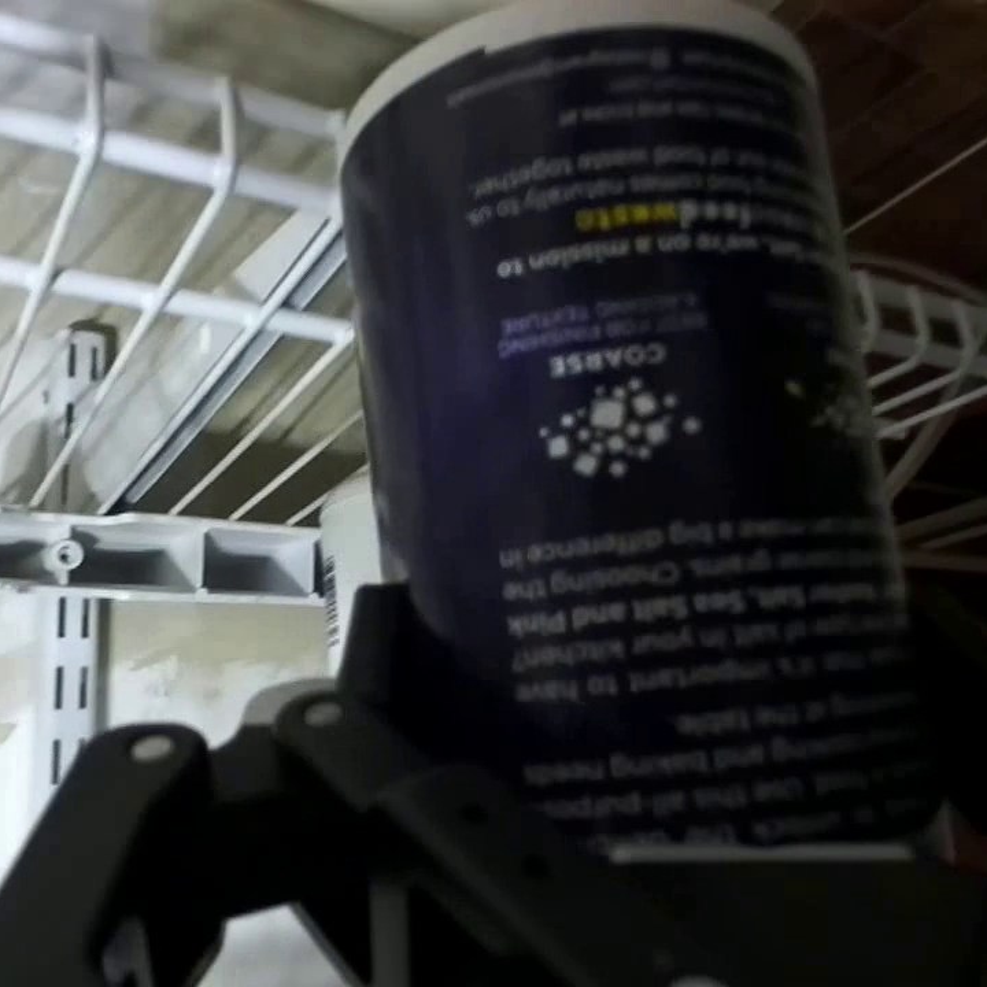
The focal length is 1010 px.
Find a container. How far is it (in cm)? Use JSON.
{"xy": [621, 384], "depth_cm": 12.6}
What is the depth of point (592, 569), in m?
0.12
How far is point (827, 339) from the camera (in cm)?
13.5
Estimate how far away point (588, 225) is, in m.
0.13
